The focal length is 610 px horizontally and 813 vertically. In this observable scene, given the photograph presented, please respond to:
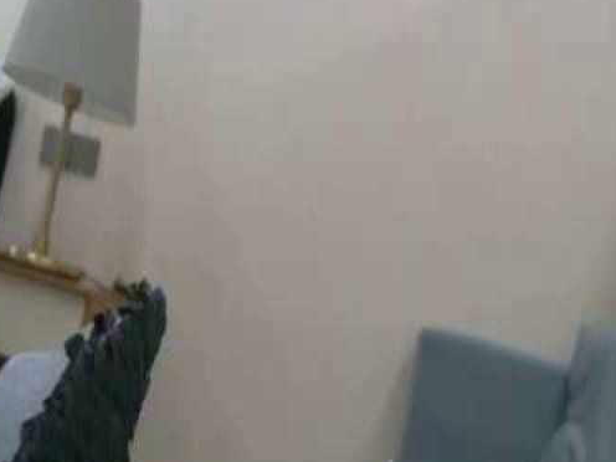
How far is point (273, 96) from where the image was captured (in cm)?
189.8

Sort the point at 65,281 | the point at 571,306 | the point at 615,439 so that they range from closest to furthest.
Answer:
1. the point at 615,439
2. the point at 65,281
3. the point at 571,306

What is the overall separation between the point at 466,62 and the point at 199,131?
2.725 feet

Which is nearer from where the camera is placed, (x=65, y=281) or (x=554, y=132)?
(x=65, y=281)

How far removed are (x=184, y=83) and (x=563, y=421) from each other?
1333 mm

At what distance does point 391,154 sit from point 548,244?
0.517m

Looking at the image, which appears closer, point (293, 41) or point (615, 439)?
point (615, 439)

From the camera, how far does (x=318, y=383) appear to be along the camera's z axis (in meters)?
1.787

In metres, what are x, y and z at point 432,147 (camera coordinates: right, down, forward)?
(0.383, -0.191, 1.839)

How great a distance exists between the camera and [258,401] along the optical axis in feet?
5.875

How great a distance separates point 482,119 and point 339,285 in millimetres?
577

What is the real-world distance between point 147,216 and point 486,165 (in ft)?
3.395

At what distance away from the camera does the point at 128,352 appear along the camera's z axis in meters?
0.103

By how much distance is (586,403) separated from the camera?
56.02 inches

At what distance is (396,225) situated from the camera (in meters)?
1.827

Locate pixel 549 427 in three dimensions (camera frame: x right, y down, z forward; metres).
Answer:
(0.647, 0.393, 1.535)

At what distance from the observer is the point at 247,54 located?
1.916m

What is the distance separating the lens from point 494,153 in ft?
5.972

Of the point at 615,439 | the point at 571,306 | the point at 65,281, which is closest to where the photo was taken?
the point at 615,439

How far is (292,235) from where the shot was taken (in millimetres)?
1852

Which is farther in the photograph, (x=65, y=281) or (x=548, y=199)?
(x=548, y=199)

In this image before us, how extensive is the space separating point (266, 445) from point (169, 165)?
0.700m

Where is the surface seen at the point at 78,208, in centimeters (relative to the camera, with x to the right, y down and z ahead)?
(-68.5, -4.7, 190.0)
